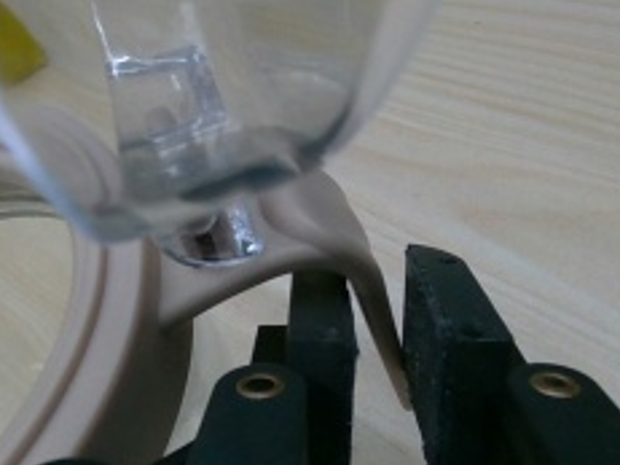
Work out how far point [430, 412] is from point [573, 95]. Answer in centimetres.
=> 16.9
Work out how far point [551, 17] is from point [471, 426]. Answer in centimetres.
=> 21.8
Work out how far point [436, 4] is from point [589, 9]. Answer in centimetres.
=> 6.4
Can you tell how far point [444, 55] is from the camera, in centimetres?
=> 24.0
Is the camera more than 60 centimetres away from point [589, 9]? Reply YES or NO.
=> NO
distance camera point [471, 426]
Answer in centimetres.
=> 7.5
